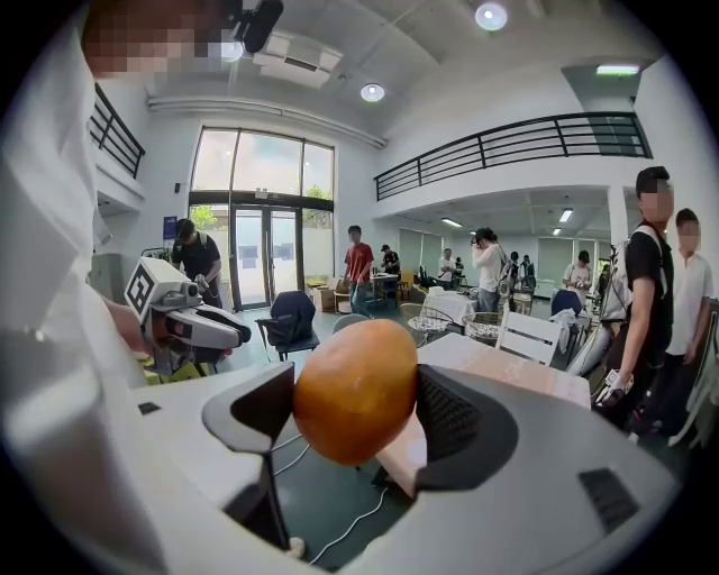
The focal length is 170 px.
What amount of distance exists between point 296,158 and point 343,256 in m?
2.972

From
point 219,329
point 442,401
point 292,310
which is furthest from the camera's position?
point 292,310

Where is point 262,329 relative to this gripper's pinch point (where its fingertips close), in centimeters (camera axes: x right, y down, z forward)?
(-84.1, 34.2, 122.6)

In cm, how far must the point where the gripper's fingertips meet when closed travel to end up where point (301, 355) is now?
223.1

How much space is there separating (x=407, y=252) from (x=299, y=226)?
373.0 centimetres

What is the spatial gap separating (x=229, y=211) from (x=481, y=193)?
5.148m

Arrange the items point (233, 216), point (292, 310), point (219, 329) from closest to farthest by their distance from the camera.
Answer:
point (219, 329)
point (292, 310)
point (233, 216)

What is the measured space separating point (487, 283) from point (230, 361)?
10.668 ft

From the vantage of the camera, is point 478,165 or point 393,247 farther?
point 393,247

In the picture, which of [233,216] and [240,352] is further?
[233,216]

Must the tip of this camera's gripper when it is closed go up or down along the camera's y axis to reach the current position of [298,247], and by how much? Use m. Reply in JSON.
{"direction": "up", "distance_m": 0.988}

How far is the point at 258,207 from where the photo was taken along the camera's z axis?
3472 mm

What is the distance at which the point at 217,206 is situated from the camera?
291.3 centimetres

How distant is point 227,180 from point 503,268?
5295 millimetres

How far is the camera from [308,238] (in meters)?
4.277

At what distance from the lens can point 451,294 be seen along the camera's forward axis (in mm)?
2219

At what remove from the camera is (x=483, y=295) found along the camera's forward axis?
1748mm

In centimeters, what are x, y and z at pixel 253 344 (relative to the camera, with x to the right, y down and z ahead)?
(-156.2, 88.1, 217.7)

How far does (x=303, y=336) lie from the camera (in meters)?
1.502

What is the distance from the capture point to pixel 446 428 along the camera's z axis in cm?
6.1

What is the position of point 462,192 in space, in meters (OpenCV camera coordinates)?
(2.017, -1.807, 2.792)

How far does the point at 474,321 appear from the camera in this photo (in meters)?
1.657

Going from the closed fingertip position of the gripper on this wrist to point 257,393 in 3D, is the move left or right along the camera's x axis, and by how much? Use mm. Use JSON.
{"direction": "left", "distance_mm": 36}

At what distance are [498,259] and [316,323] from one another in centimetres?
294.5

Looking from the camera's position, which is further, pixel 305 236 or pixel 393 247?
pixel 393 247

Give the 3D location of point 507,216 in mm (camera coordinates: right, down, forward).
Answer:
(4099, -1898, 3632)

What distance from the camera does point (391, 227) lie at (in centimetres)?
538.9
